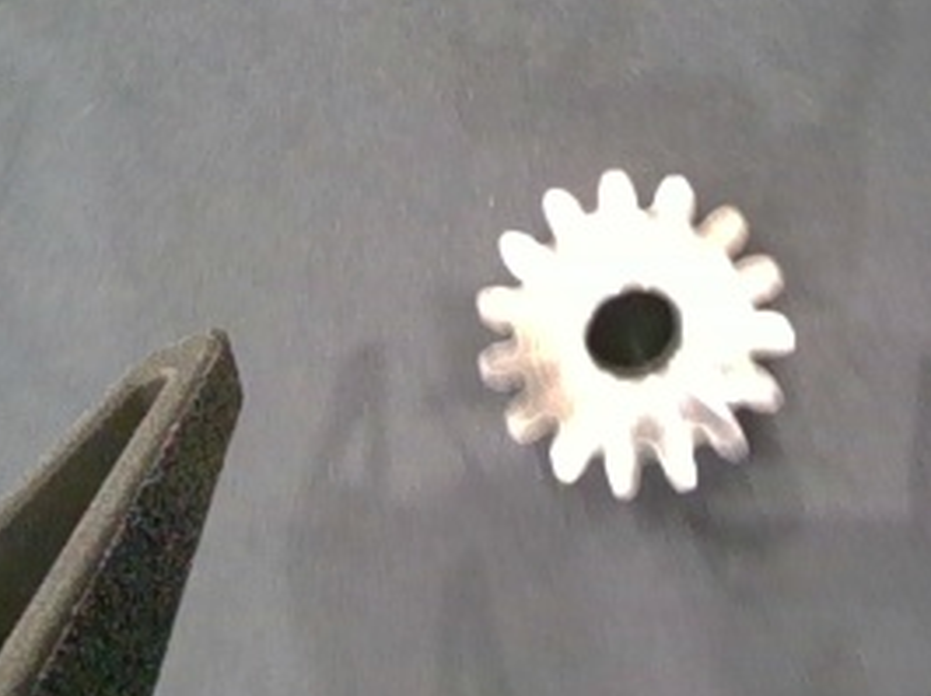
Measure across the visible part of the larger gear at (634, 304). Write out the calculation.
Real size ≈ 4.4 cm
Endpoints: (627, 175), (642, 451)
Size in pixels = √((642 - 627)² + (451 - 175)²) = 276 px
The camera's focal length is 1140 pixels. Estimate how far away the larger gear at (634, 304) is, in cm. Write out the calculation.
Distance from the camera = focal length · real size / size in pixels = 1140 · 4.4 / 276 = 18.2 cm
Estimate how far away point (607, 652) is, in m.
0.219
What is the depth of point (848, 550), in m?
0.217
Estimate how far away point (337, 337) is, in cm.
21.0
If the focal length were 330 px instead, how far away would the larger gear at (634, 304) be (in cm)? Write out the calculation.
Distance from the camera = focal length · real size / size in pixels = 330 · 4.4 / 276 = 5.3 cm
